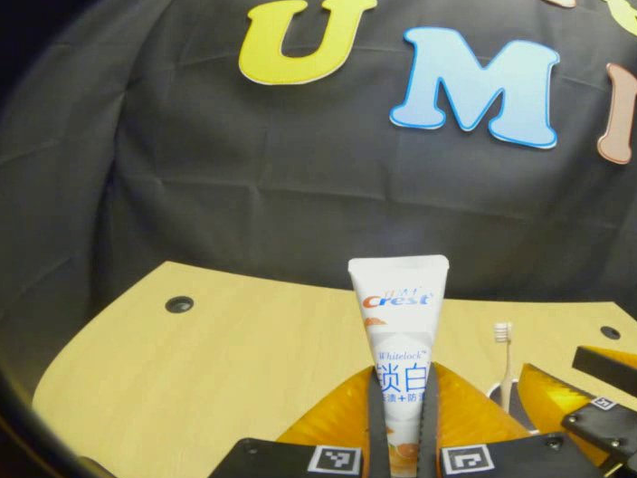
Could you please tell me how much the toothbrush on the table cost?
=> I'm sorry, but the photo doesn't show what the toothbrush cost.
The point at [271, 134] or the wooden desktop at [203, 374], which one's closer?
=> The wooden desktop at [203, 374].
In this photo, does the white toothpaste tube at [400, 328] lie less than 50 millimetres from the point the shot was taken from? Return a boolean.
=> False
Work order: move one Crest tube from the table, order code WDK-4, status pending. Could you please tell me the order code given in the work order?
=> The code is WDK-4.
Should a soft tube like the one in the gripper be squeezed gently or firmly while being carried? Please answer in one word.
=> Gently
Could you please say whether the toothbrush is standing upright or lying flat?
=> It is standing upright.
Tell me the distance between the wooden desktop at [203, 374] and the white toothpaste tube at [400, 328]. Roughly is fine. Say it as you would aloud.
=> Three hundred eighty-one millimetres.
